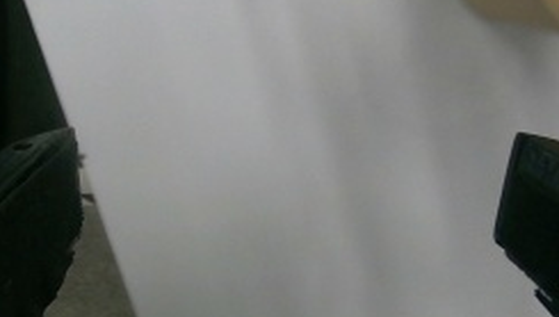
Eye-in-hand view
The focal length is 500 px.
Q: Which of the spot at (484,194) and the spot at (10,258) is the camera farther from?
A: spot at (484,194)
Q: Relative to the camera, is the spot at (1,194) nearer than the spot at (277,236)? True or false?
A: true
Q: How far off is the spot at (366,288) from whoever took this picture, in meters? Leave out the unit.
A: 0.236
